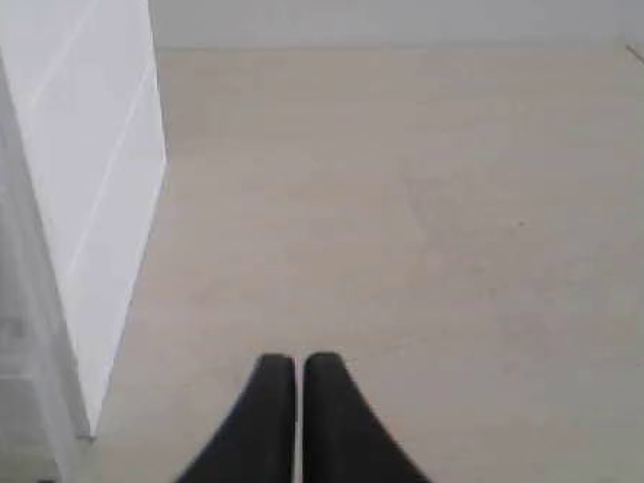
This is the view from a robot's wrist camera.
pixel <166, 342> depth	35.1 cm
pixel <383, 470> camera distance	8.3 cm
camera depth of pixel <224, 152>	50.5 cm
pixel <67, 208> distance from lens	26.0 cm
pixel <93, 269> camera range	30.0 cm
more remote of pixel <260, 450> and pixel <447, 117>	Pixel <447, 117>
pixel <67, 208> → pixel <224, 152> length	25.1 cm
